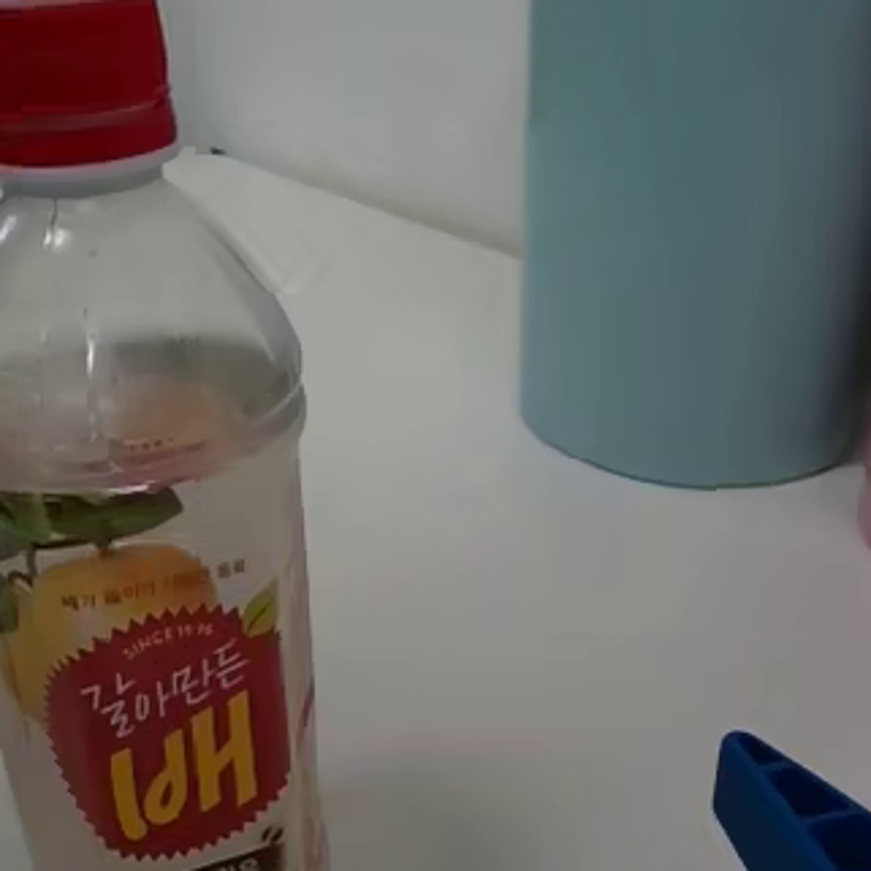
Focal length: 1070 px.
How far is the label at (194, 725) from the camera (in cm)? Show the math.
True span ≈ 6.0 cm
Edges: (2, 740), (310, 717)
Span in the image = √((310 − 2)² + (740 − 717)²) = 309 px
Distance = focal length × true span / span in the image = 1070 × 6.0 / 309 = 20.8 cm
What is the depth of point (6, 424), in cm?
16.6
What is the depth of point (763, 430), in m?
0.412
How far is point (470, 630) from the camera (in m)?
0.356
